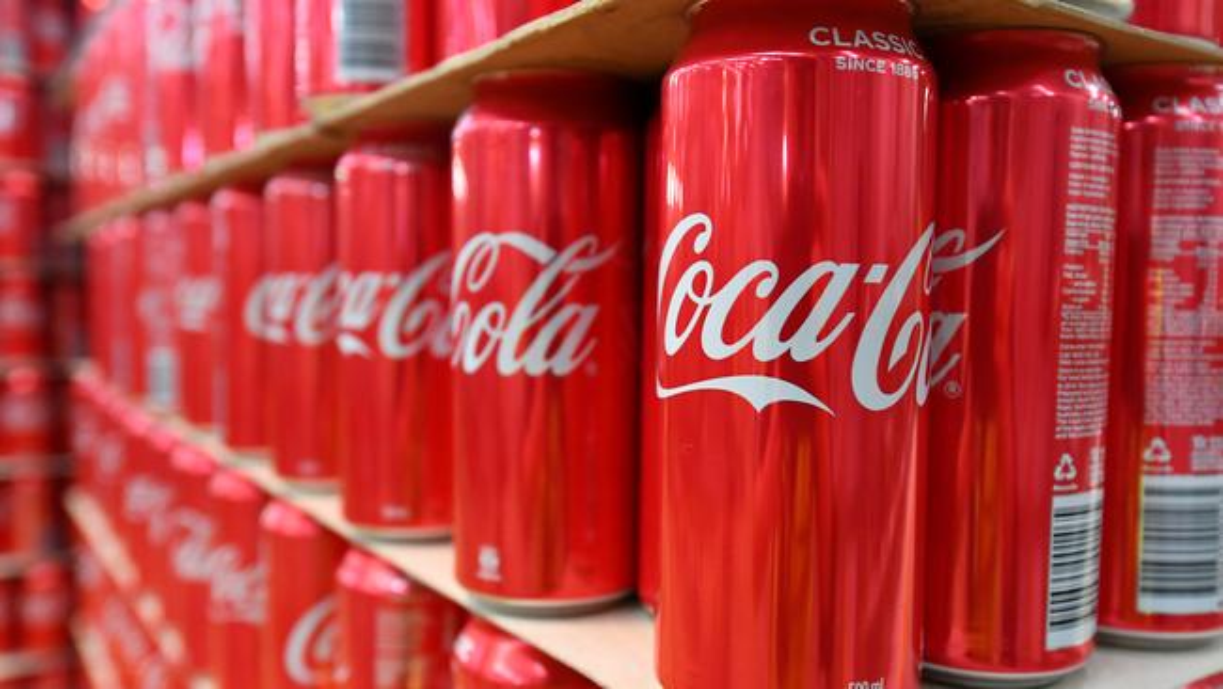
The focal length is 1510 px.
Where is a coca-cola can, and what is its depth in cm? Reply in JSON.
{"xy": [544, 339], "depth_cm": 46.5}
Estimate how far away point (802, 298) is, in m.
0.370
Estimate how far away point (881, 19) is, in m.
0.375
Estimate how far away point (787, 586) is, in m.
0.375
